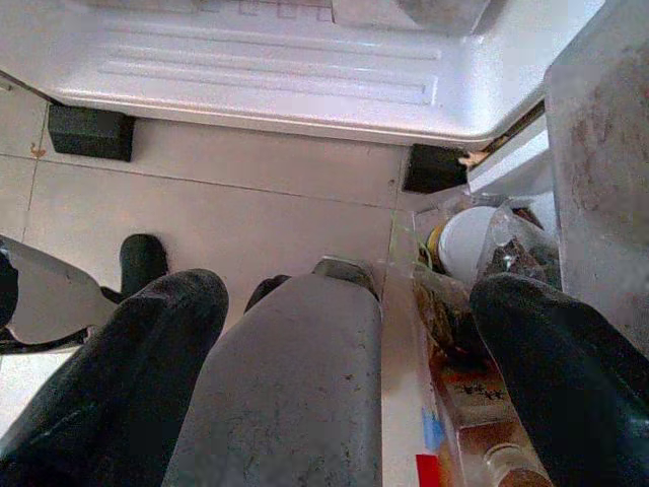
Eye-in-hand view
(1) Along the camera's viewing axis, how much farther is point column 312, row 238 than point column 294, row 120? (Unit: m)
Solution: 0.078
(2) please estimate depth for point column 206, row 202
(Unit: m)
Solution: 0.593
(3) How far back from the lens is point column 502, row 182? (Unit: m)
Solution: 0.410
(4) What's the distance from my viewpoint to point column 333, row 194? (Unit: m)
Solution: 0.572
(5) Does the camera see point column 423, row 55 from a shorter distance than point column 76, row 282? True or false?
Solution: False
